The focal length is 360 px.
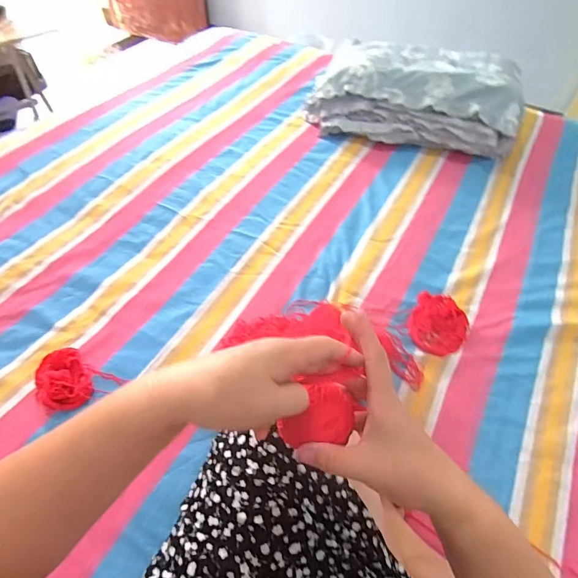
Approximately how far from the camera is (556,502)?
546mm

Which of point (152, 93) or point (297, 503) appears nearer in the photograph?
point (297, 503)

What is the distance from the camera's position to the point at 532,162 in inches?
42.16

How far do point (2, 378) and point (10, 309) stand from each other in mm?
145

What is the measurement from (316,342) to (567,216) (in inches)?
39.20

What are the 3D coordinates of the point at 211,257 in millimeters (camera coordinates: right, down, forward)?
(-168, -69, 783)

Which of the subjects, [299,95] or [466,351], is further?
[299,95]

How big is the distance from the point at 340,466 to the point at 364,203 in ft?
2.431

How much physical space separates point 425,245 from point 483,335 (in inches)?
9.54

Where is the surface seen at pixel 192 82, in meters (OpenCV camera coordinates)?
(-0.327, -0.699, 1.222)

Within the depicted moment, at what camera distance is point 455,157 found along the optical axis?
106.3cm

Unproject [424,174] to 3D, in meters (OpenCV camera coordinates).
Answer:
(0.370, -0.314, 0.987)

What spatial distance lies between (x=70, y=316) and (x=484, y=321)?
806 mm

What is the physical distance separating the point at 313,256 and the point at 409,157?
1.591ft

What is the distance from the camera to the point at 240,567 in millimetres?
362

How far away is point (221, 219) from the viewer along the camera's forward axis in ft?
2.798

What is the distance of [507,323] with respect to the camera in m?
0.716

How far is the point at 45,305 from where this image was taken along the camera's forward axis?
2.281 ft

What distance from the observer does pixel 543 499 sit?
21.62 inches

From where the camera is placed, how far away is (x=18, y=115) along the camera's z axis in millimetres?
1932

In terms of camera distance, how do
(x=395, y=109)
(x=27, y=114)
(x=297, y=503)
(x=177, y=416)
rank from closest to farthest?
(x=177, y=416), (x=297, y=503), (x=395, y=109), (x=27, y=114)

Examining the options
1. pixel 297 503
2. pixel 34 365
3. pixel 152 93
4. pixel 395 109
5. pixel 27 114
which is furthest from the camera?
pixel 27 114

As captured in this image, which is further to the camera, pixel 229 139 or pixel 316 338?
pixel 229 139
